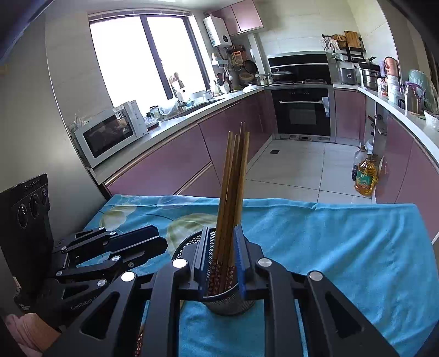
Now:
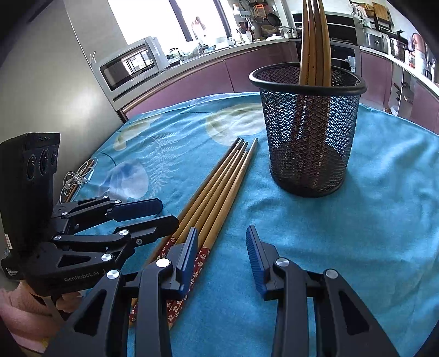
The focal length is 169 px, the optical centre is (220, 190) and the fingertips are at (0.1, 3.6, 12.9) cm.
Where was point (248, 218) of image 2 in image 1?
[186, 325]
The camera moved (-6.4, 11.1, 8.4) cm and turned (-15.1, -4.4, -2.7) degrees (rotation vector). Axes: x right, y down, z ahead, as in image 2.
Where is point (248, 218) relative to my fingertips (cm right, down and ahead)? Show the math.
Same point in image 1: (186, 325)
Lens distortion: too large to triangulate
Depth ≈ 14.1 cm
Right of the camera = (x − centre x) × depth / focal length = (248 − 220) × 14.1 / 169 = 2.3 cm
Down from the camera = (y − centre y) × depth / focal length = (218 − 190) × 14.1 / 169 = 2.3 cm
From the fingertips = (right, down, depth) − fingertips = (2.3, 2.3, 14.1) − (0.1, 3.6, 12.9) = (2.2, -1.3, 1.2) cm
Between the fingers? maybe
